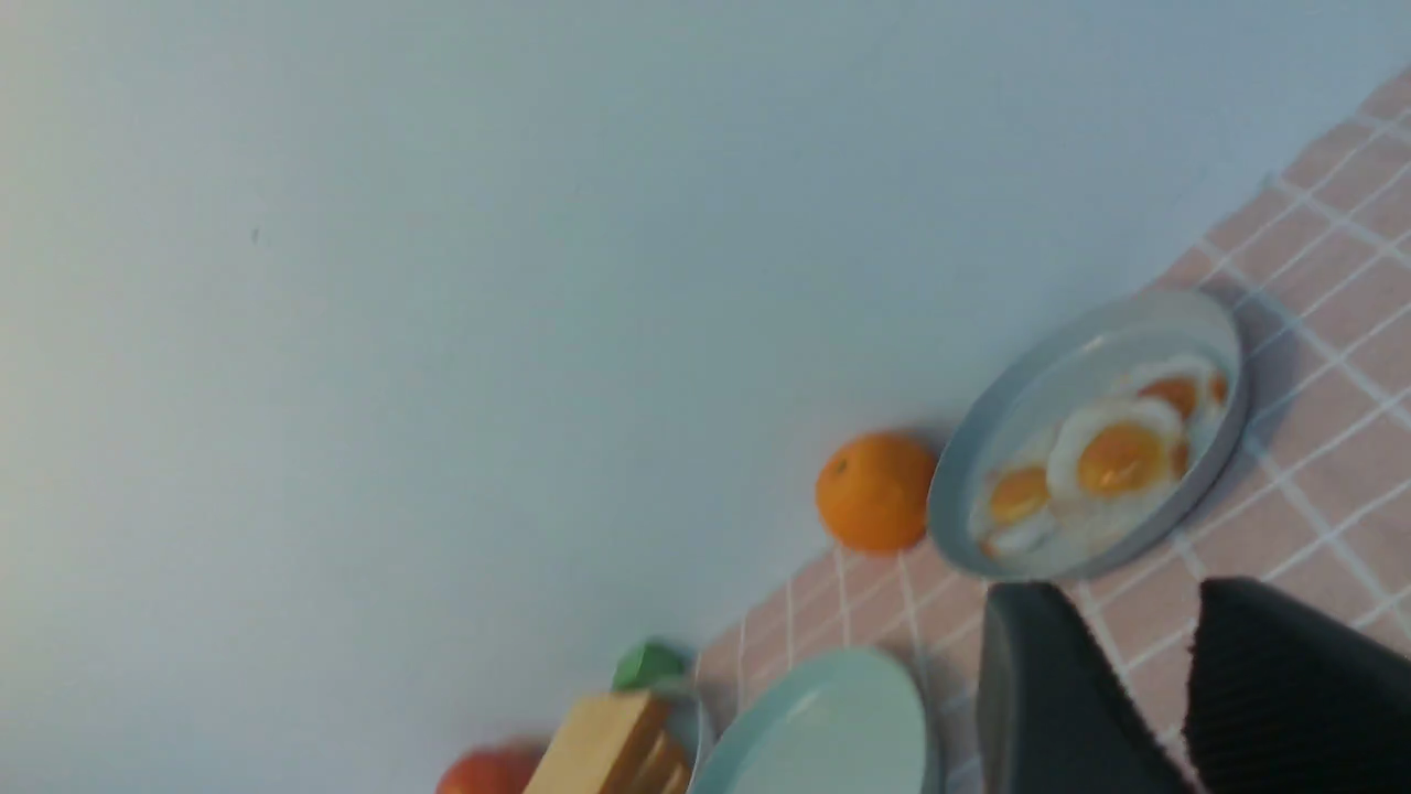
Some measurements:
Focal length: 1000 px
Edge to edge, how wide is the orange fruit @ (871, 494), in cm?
Approximately 6.5cm
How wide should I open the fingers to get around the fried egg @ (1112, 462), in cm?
Approximately 7.7cm
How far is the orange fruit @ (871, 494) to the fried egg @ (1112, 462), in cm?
Approximately 15.0cm
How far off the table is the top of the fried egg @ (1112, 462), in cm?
Approximately 2.1cm
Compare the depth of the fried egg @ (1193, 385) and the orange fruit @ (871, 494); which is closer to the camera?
The fried egg
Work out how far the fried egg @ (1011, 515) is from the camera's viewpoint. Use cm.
Approximately 52.8cm
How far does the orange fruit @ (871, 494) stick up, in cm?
Approximately 6.2cm
